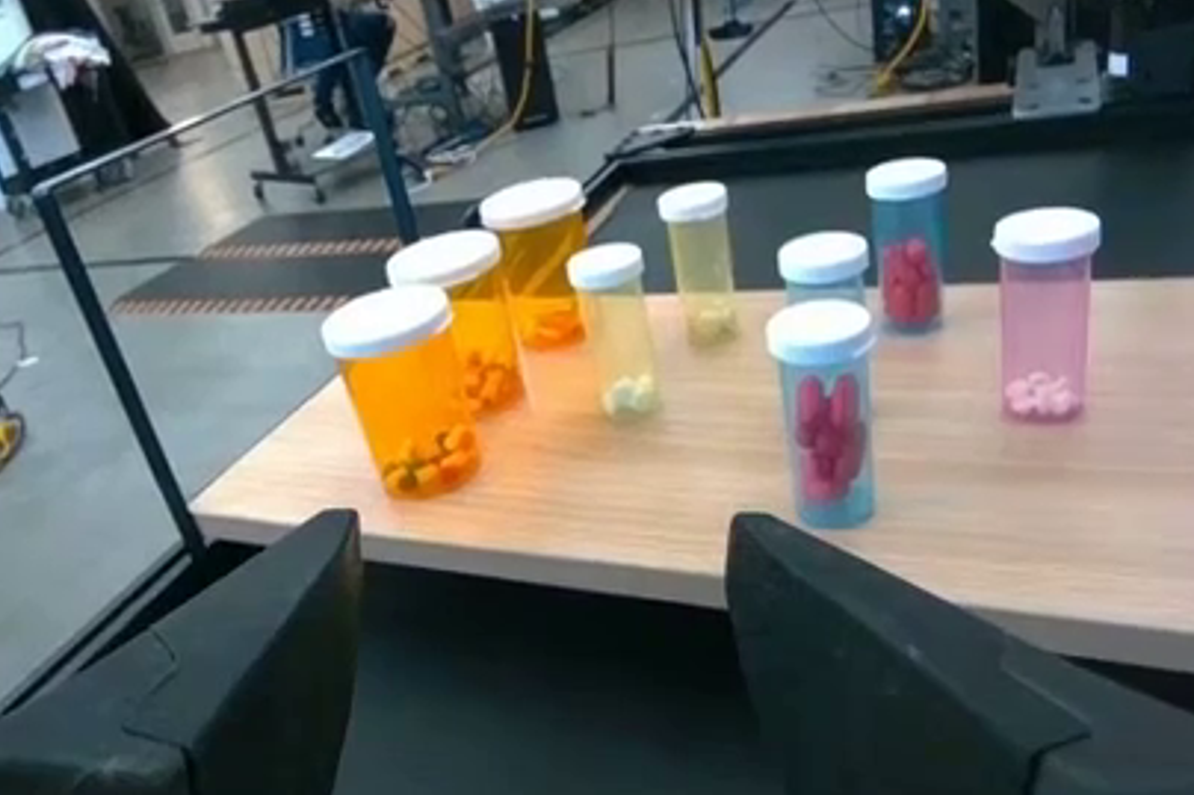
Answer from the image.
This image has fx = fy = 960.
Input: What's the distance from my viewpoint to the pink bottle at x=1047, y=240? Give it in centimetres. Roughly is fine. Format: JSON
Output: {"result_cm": 27}
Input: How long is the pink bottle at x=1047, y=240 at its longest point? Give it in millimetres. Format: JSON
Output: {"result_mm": 65}
